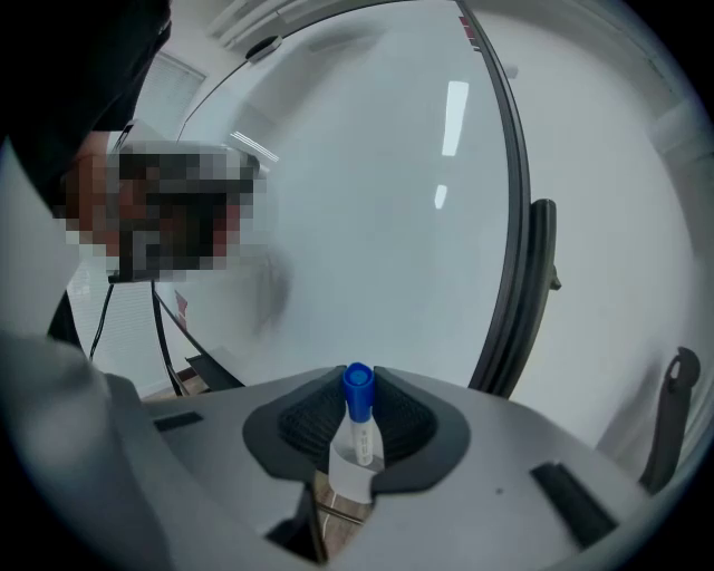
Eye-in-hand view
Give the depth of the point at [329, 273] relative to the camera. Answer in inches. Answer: 6.4
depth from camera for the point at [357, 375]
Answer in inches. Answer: 3.8
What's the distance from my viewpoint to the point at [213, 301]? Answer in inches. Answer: 9.8
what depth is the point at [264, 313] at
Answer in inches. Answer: 7.9
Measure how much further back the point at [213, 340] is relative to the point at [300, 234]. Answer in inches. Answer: 3.7
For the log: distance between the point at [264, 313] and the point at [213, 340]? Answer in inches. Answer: 7.6
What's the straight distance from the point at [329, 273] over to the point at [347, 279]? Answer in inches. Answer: 0.8
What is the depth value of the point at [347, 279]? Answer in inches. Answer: 6.2
